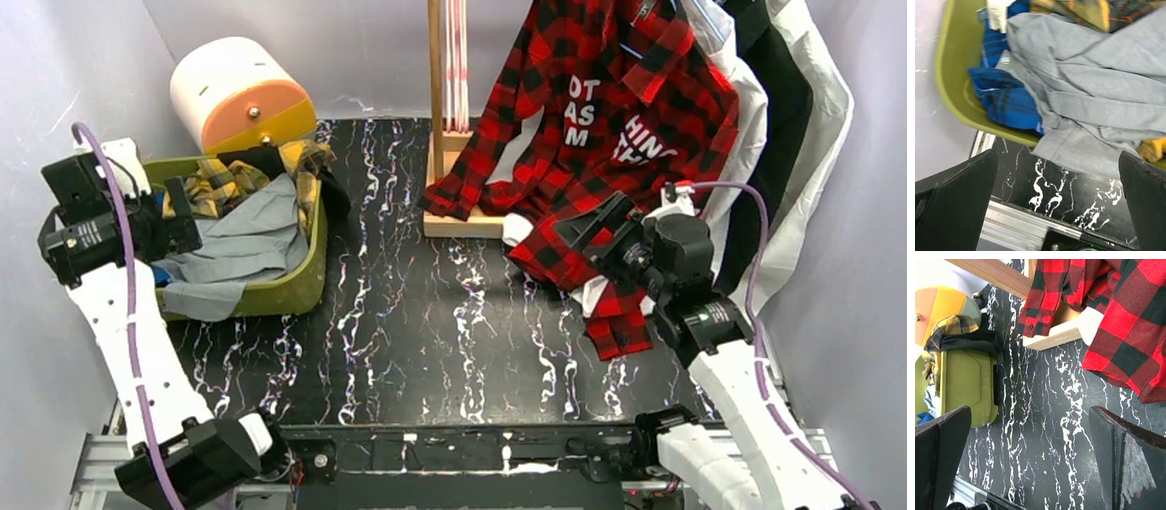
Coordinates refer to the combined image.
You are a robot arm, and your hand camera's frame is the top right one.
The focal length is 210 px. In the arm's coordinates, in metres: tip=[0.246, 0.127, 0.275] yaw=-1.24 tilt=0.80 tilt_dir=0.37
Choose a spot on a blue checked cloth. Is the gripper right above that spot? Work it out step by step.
Blue checked cloth: pixel (1006, 99)
Where the gripper would land: (1062, 136)
Offset right in the image: about -0.070 m
Offset up in the image: about 0.045 m
Image right, in the arm's axes = (cos(yaw), sin(yaw)) = (cos(-1.24), sin(-1.24)) = (0.325, -0.946)
Image up, in the arm's axes = (-sin(yaw), cos(yaw)) = (0.946, 0.325)
Move = offset right * image right + offset up * image up = -0.070 * (0.325, -0.946) + 0.045 * (0.946, 0.325) = (0.020, 0.081) m
New position = tip + move = (0.246, 0.127) + (0.020, 0.081) = (0.266, 0.208) m
Distance to move = sqrt(0.020^2 + 0.081^2) = 0.083 m
Lined up (within 0.02 m)? 0.083 >= 0.02, so no
